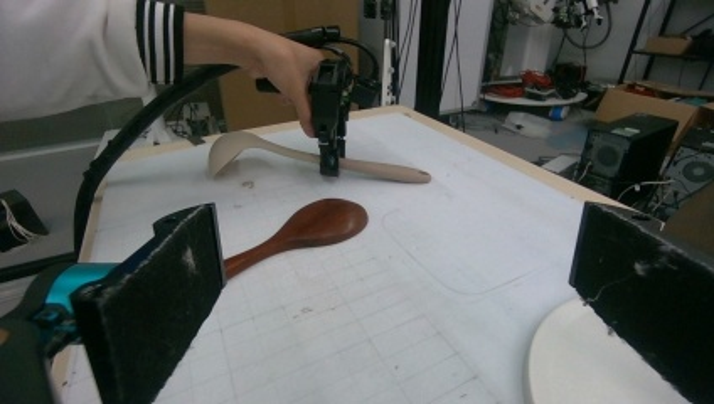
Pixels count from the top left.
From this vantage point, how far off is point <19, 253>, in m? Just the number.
1.38

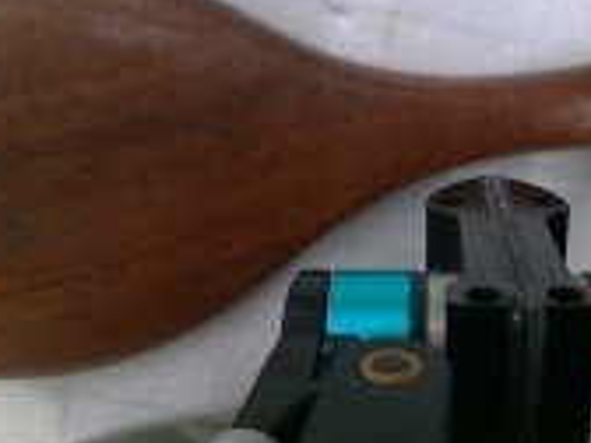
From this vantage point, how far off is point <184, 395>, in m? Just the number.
0.15

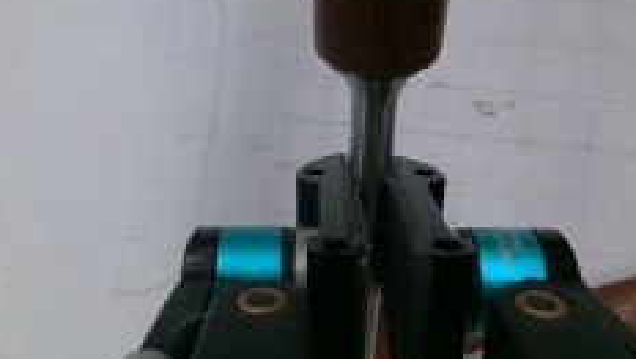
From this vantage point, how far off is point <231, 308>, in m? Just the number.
0.07

